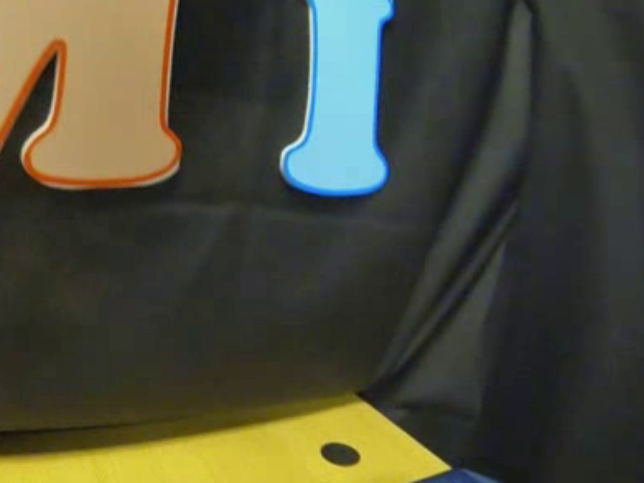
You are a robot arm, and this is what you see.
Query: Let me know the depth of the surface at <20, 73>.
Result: 31.1 centimetres.
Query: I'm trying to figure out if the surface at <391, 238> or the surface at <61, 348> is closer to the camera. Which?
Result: The surface at <61, 348>.
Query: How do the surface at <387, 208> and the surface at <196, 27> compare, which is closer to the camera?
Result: The surface at <196, 27>.
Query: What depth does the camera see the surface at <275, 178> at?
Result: 53.2 centimetres.
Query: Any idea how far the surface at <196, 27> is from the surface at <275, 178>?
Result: 18.5 centimetres.
